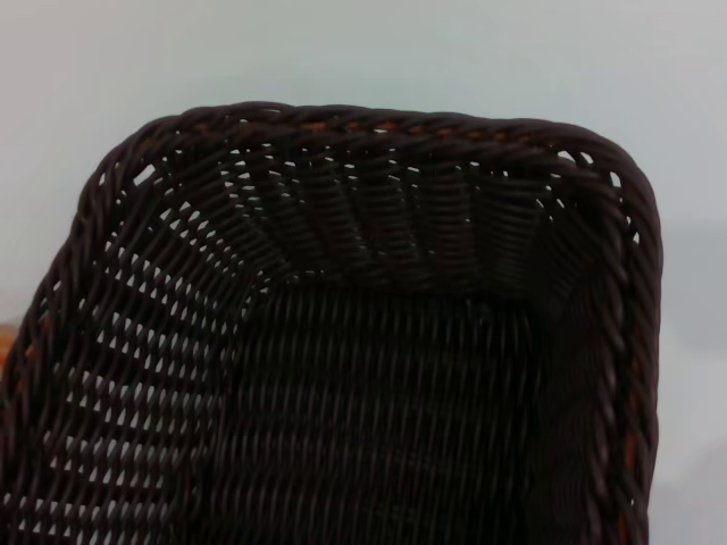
3D distance between the point at 26,189 and the basket at 342,342:
24.7 centimetres
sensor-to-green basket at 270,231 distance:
not found
the point at 324,433 observed depth:
36.2 centimetres
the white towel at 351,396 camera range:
not visible
real distance the point at 322,80 to the point at 120,94:
14.3 centimetres
